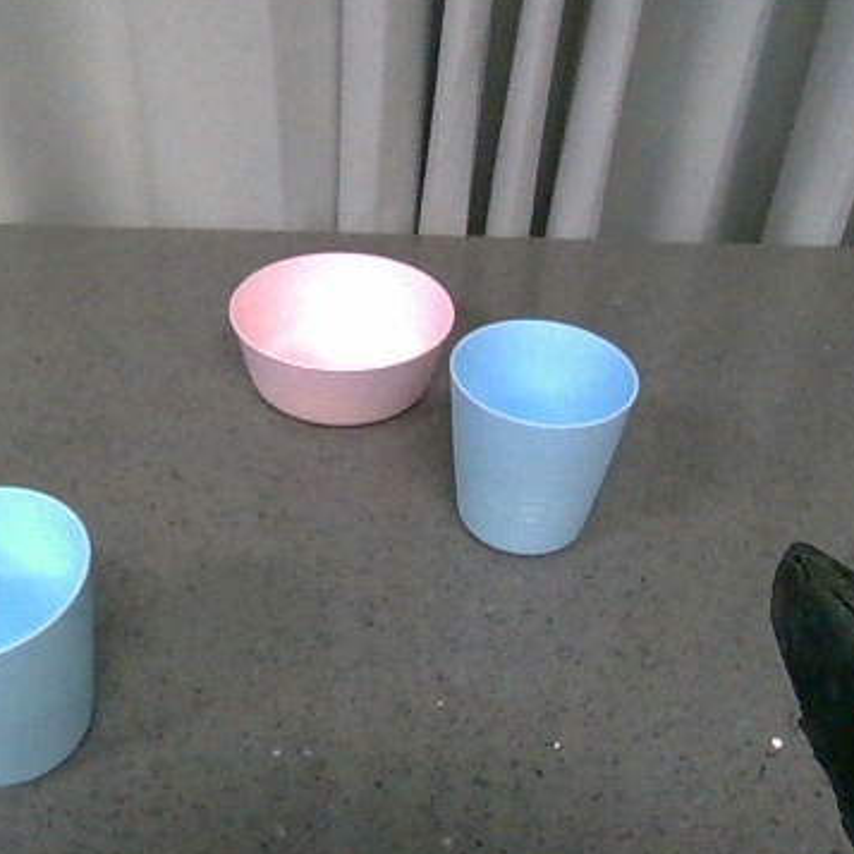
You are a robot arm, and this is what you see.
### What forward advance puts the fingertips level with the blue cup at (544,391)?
Along the tool axis, the blue cup at (544,391) sits beyond the tool tip by 29 centimeters.

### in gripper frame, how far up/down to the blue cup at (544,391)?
The gripper's vertical error to the blue cup at (544,391), expressed in its own frame, is 16 centimeters down.

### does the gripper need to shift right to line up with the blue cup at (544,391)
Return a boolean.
true

